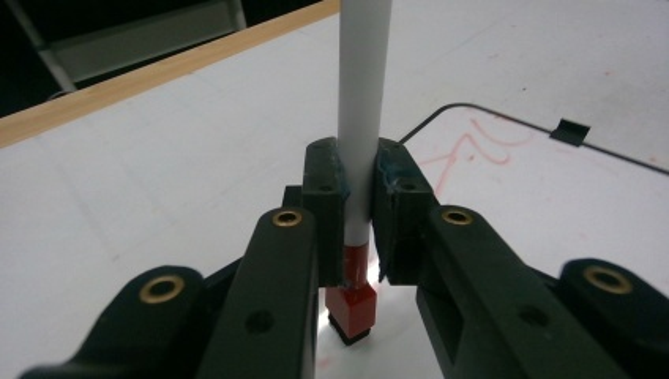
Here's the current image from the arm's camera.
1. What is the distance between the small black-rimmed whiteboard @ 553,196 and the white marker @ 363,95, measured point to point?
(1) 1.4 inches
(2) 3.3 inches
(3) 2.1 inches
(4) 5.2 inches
(4) 5.2 inches
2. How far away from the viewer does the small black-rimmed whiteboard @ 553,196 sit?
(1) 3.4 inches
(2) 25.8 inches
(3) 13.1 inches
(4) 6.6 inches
(4) 6.6 inches
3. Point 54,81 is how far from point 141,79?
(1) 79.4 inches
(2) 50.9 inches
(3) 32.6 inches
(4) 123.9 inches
(2) 50.9 inches
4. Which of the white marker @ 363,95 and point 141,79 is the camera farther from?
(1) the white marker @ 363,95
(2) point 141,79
(2) point 141,79
